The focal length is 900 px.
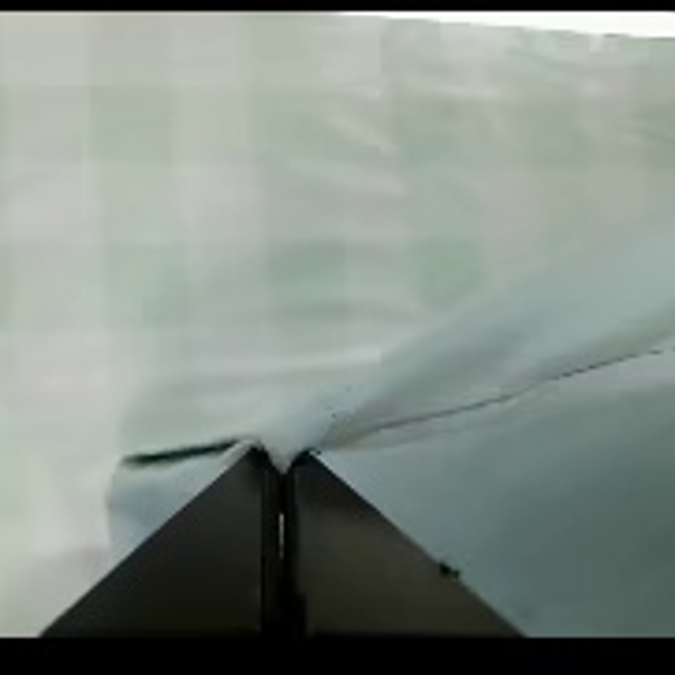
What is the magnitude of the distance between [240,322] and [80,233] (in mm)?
85

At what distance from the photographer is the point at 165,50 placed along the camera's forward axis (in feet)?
1.446

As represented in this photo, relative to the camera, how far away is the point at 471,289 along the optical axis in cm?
47.0

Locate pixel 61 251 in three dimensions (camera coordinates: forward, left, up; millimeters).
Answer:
(403, 126, 39)

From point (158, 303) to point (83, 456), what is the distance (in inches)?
3.07

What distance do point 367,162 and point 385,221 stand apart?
0.033 meters

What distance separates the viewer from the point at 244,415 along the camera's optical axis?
41.7 centimetres

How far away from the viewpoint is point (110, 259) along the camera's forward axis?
41.0 cm

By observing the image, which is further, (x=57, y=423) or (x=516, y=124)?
(x=516, y=124)

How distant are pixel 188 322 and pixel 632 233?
0.257 m

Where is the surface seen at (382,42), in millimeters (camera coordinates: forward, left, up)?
(483, -24, 158)

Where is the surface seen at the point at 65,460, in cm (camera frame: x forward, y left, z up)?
(38.6, 11.9, -5.4)

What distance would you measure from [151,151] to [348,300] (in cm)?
12.0

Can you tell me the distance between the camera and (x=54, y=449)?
0.385 metres

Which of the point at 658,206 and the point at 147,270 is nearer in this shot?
the point at 147,270

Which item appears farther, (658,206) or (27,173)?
(658,206)

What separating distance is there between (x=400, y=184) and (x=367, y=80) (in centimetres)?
5.9

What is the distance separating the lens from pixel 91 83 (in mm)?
424

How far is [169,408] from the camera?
1.332ft

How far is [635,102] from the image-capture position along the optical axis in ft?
1.744

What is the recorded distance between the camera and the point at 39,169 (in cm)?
40.7
